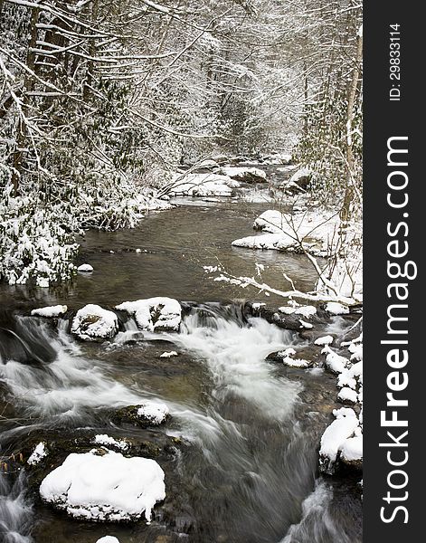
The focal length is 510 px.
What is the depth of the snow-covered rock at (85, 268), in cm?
922.7
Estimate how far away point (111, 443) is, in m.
4.85
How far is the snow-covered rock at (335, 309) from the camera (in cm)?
811.7
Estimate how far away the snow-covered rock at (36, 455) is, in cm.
464.6
